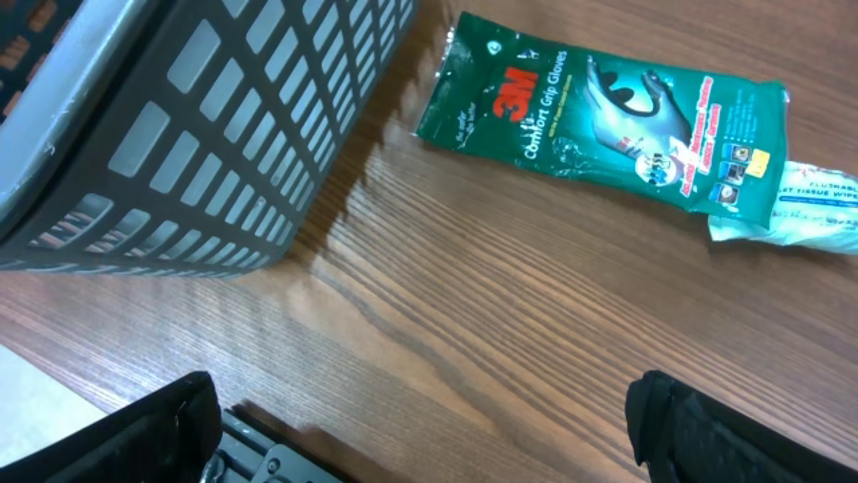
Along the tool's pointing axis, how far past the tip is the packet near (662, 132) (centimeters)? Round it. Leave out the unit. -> 31
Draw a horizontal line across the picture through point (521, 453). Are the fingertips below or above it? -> above
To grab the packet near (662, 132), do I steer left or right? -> right
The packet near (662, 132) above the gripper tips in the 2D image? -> yes
